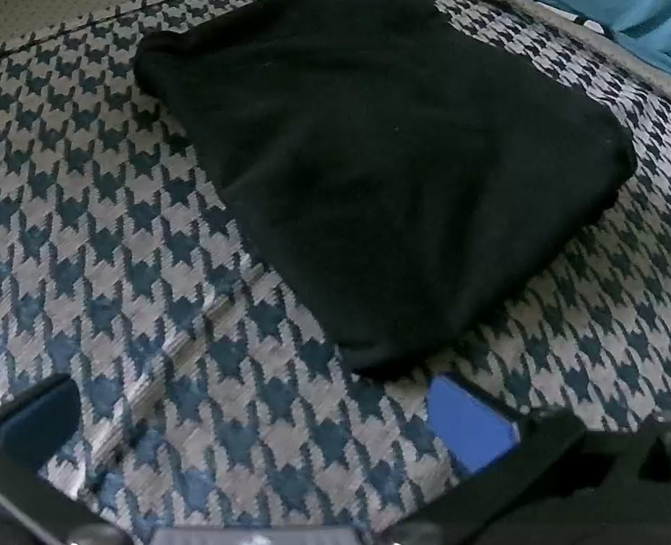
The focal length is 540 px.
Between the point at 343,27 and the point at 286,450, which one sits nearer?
the point at 286,450

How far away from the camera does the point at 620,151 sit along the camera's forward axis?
24.4 centimetres

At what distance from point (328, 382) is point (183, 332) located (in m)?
0.057

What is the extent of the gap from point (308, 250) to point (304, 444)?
74mm

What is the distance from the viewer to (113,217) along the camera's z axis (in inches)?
8.64

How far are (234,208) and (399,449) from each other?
0.381 ft

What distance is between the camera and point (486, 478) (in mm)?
75

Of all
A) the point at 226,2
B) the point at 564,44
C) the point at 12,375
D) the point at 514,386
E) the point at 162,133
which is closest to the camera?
the point at 12,375

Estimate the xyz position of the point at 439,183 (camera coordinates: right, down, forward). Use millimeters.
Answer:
(49, -41, 245)

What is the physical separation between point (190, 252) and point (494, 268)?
0.423 feet

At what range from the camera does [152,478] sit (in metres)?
0.167

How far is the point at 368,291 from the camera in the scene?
0.676 feet

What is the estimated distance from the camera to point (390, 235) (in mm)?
226

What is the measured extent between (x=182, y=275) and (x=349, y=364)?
0.248 feet

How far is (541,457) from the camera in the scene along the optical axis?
3.09 inches

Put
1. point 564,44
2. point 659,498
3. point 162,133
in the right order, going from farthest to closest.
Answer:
point 564,44 → point 162,133 → point 659,498

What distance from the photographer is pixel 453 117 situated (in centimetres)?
26.7

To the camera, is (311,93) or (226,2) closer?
(311,93)

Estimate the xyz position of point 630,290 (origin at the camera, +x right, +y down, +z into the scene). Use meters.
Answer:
(0.159, 0.011, 0.257)

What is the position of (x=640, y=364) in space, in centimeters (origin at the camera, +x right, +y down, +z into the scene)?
(14.9, 4.5, 22.9)

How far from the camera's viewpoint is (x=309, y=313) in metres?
0.203

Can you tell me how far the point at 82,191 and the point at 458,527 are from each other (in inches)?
8.56

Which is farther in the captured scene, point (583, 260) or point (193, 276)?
point (583, 260)
